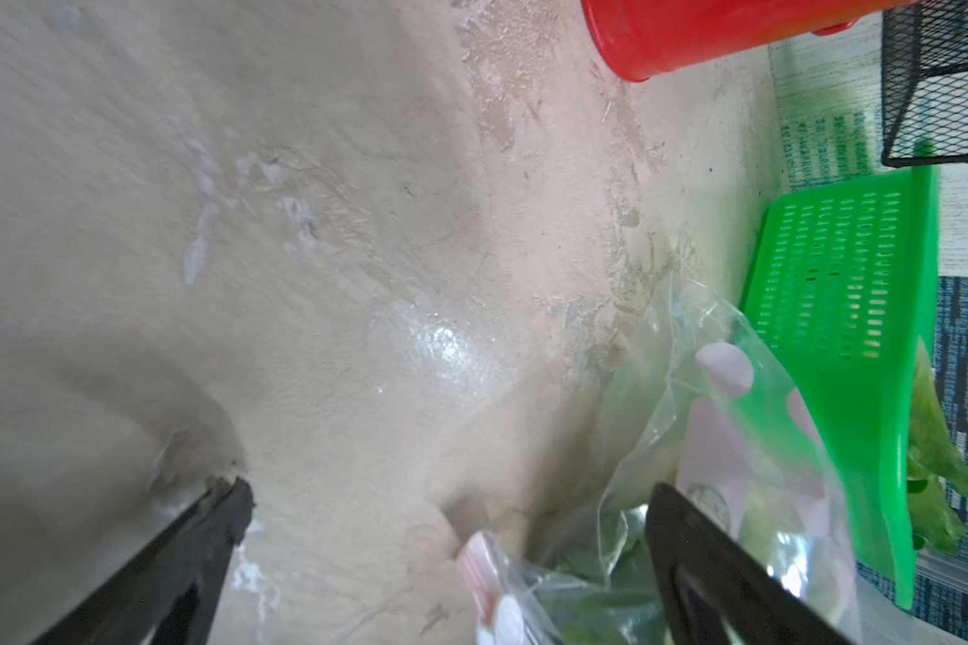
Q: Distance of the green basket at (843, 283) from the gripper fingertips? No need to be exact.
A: Around 34 cm.
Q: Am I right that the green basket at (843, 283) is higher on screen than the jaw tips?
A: Yes.
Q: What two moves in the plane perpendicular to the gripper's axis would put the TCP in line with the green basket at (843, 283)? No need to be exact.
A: 27 cm to the right, 6 cm down.
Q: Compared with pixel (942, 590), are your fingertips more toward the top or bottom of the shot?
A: Top.
